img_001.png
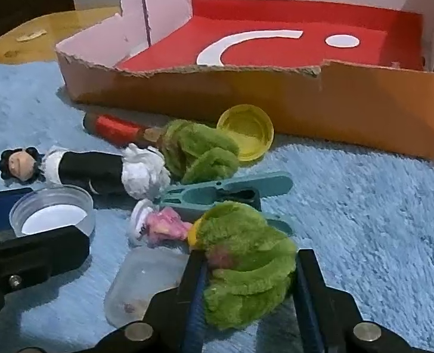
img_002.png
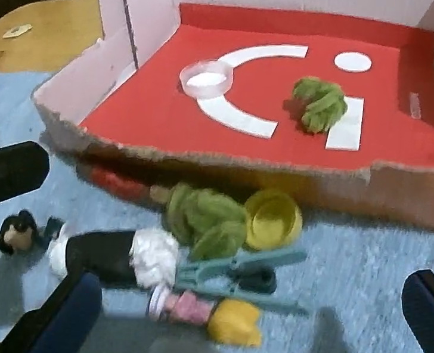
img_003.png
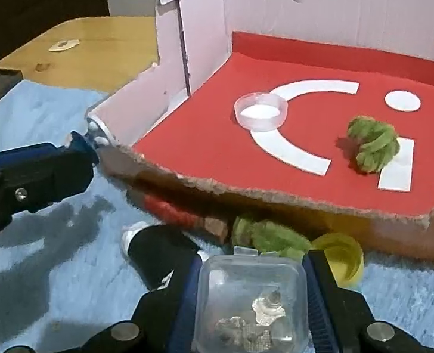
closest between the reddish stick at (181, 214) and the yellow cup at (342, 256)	yellow cup
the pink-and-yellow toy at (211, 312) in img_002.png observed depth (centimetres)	15.2
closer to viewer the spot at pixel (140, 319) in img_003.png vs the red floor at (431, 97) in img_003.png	spot at pixel (140, 319) in img_003.png
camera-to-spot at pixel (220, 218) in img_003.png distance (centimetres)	20.0
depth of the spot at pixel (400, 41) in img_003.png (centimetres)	28.7
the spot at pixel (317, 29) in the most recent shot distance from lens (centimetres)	32.0
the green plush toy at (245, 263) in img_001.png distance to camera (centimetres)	10.6
